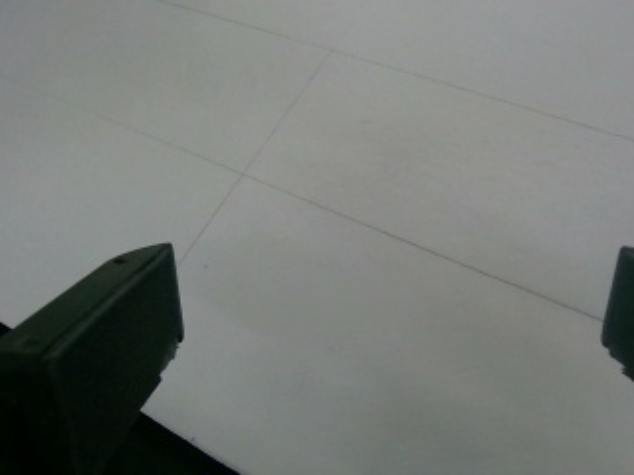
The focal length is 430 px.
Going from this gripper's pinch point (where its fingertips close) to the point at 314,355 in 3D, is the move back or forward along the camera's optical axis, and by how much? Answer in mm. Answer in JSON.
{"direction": "forward", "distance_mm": 61}

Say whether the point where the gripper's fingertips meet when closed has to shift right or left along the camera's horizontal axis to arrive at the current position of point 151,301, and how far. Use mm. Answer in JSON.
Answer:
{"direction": "left", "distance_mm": 48}

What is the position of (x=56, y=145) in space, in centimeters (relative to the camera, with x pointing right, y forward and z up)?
(-13.9, 24.1, 4.9)

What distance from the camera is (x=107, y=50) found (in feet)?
0.884

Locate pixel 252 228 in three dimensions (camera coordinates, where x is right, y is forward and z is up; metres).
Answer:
(-0.029, 0.201, 0.004)

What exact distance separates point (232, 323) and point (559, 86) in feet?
0.648

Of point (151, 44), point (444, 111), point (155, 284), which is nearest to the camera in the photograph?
point (155, 284)

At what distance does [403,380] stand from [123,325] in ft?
0.385

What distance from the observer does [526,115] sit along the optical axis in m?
0.206

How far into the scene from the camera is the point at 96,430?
0.216 feet

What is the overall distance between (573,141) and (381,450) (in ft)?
0.536

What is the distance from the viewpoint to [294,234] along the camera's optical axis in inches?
7.74

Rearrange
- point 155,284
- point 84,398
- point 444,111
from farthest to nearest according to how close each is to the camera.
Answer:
point 444,111 > point 155,284 > point 84,398

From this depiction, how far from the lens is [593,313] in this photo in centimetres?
16.1

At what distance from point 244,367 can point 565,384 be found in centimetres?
12.3

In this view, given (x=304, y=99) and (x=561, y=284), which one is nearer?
(x=561, y=284)

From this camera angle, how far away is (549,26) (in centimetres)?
22.9

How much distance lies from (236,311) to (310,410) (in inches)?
2.01

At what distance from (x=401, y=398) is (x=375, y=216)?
78 mm

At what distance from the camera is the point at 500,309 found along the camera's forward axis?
168 millimetres

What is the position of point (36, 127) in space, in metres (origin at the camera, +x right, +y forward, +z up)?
(-0.154, 0.249, 0.061)

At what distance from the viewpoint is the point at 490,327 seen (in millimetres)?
166

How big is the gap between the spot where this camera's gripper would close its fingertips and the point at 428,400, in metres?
0.076

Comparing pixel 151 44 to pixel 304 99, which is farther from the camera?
pixel 151 44

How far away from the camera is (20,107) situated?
0.257 metres

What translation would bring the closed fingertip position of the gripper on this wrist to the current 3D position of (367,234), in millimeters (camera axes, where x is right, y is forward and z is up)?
(5, 80, 8)

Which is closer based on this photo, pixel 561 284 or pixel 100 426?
pixel 100 426
